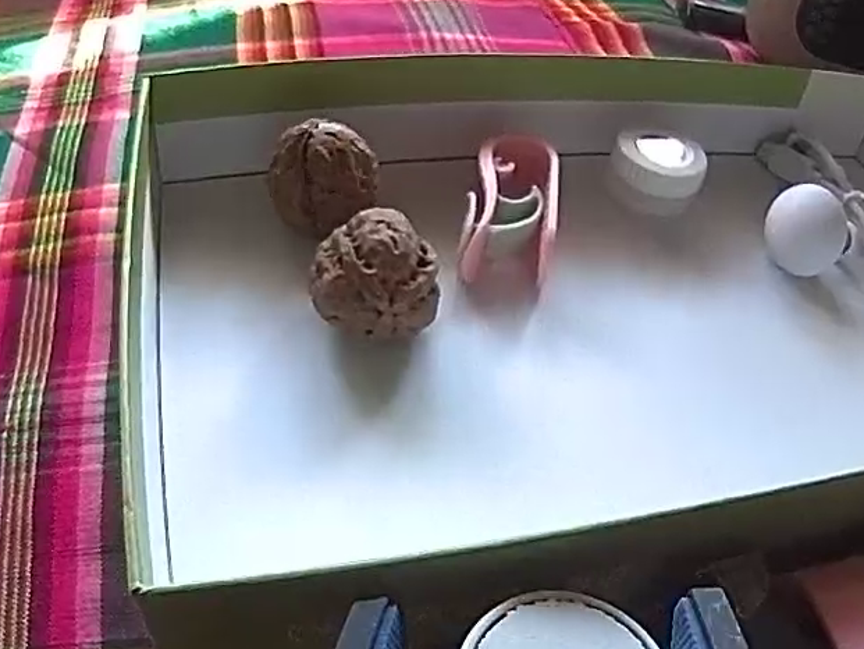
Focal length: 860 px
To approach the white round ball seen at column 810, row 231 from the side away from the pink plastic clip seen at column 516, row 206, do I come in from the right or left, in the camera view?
right
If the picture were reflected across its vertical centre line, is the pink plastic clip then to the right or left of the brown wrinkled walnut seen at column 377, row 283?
left
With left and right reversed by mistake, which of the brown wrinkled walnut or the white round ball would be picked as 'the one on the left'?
the white round ball
